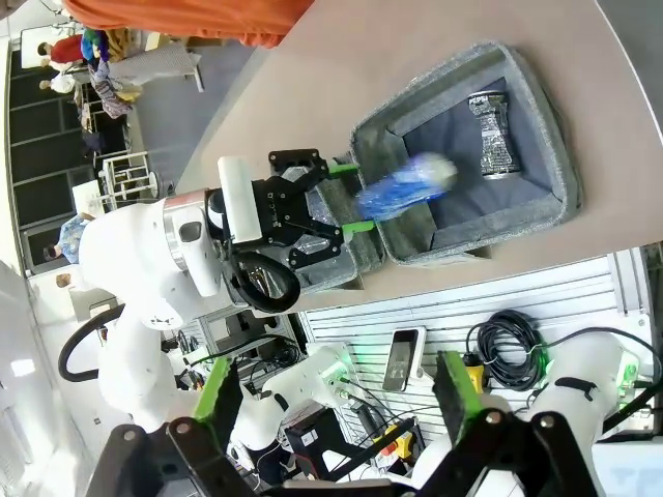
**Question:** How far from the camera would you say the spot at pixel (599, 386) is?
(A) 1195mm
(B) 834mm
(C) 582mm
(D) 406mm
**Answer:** (D) 406mm

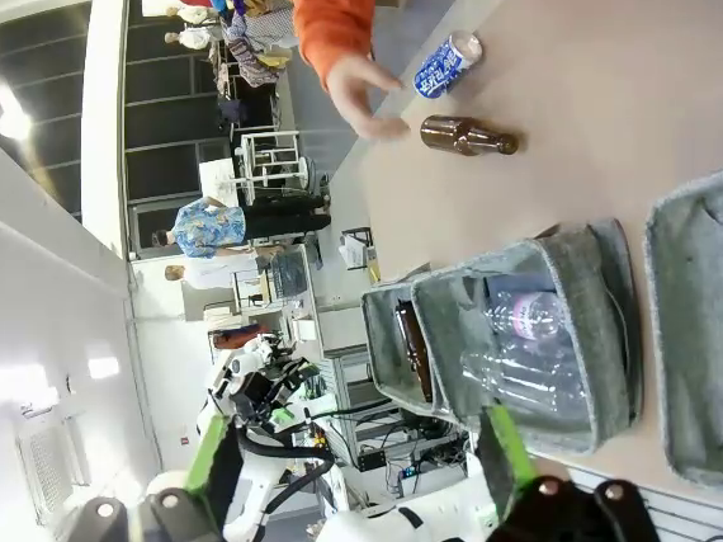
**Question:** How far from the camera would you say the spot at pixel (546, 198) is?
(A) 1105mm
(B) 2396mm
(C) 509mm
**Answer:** (C) 509mm

